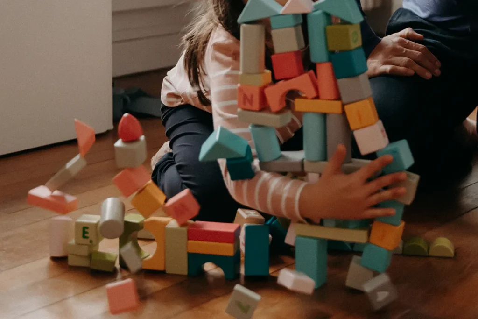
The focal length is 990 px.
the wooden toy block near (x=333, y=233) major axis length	81 mm
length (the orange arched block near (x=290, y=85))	57 mm
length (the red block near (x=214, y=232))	63 mm
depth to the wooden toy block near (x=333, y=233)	1099 mm
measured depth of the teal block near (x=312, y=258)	1102 mm
